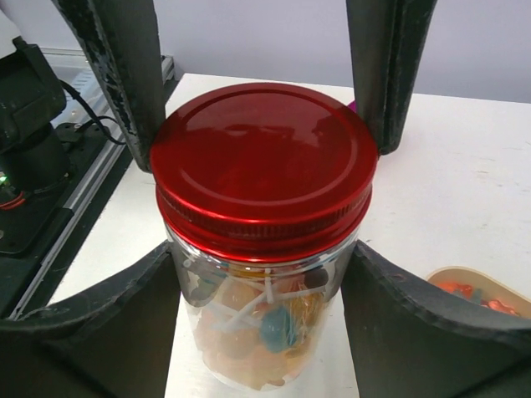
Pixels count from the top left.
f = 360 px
Operator: Can I get the width of the red lid? A rough figure will do. Reply in plain English.
Robot: The span of the red lid from edge to edge is 6 centimetres.
Operator: Checking: how far is the red lid from my camera right now? A rough figure will do. Reply in plain English.
Robot: The camera is separated from the red lid by 10 centimetres.
